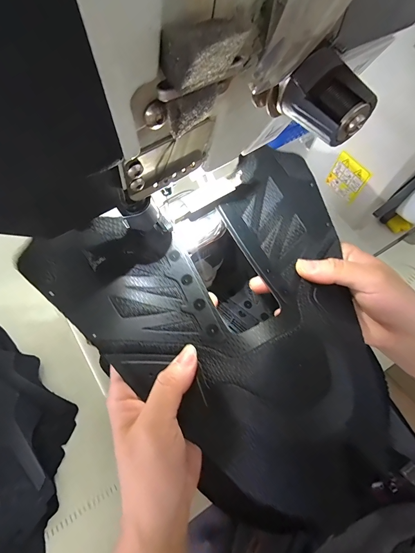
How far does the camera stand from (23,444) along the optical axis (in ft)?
1.038

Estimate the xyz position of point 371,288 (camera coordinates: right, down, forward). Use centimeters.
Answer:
(11.8, 0.9, 21.9)

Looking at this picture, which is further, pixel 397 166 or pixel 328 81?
pixel 397 166

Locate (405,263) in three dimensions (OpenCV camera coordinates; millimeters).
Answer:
(272, -18, 419)

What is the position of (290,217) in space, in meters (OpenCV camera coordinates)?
(0.070, -0.050, 0.255)

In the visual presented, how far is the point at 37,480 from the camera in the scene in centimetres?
29.8

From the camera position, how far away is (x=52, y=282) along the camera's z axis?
201 millimetres

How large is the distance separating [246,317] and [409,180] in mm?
248

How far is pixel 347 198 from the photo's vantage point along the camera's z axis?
417 millimetres

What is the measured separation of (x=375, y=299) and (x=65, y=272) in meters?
0.223

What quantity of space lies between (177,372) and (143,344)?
31 mm

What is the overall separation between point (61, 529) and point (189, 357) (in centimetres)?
26.0

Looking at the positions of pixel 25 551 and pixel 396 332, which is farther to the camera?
pixel 25 551

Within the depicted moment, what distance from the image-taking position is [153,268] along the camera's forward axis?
0.725 feet

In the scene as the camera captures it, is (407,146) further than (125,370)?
Yes

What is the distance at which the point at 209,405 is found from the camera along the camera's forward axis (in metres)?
0.191

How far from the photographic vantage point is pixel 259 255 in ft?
0.763

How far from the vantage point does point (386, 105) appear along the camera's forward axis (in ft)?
0.994

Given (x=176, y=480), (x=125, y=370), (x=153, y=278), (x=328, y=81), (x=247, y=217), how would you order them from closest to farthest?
1. (x=328, y=81)
2. (x=176, y=480)
3. (x=125, y=370)
4. (x=153, y=278)
5. (x=247, y=217)

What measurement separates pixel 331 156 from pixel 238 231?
26.3cm

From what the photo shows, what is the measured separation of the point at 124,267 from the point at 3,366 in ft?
0.874

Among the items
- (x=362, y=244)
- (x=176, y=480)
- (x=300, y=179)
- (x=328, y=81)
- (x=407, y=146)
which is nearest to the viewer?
(x=328, y=81)

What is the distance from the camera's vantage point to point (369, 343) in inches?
9.70
